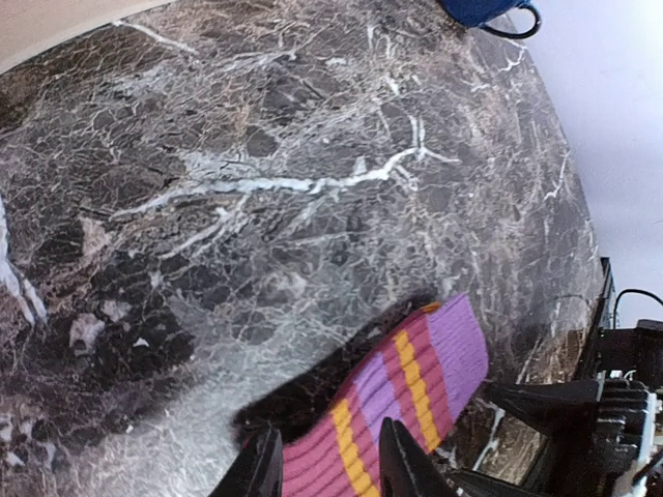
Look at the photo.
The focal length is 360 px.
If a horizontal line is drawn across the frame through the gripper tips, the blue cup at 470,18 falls above it.
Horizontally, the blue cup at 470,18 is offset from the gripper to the right.
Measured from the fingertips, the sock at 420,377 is 10.3 cm away.
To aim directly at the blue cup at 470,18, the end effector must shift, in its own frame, up.
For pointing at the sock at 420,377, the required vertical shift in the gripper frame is down.
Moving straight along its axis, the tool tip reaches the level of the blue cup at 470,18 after 29.3 cm.
